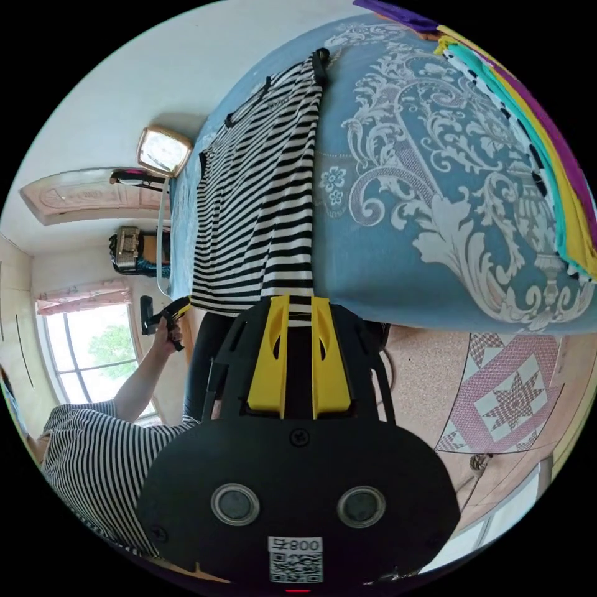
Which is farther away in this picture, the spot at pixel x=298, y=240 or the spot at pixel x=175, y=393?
The spot at pixel x=175, y=393.
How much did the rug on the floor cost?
Can't tell from the photo.
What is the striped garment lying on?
A bed with a blue patterned cover.
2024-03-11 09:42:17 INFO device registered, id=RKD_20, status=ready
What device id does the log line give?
The log line gives the device id RKD_20.
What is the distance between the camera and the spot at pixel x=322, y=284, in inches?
8.7 in.
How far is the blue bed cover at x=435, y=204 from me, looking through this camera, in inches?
4.8 in.
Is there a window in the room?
Yes, there is.
